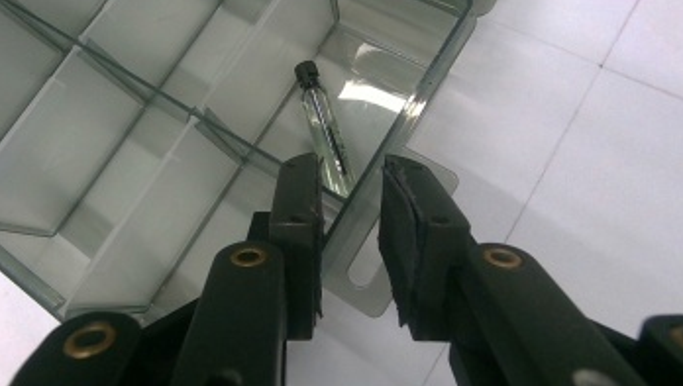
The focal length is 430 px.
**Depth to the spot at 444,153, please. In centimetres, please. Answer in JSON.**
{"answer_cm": 14.6}

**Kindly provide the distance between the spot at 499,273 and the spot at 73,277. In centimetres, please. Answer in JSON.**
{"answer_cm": 14.7}

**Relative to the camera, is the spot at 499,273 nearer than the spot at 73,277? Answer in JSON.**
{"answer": true}

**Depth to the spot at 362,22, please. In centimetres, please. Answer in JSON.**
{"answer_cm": 15.8}

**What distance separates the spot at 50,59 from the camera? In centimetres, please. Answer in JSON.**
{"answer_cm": 16.5}

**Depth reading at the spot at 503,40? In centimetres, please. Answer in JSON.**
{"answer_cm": 15.3}

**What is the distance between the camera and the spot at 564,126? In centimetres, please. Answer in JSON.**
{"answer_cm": 14.4}

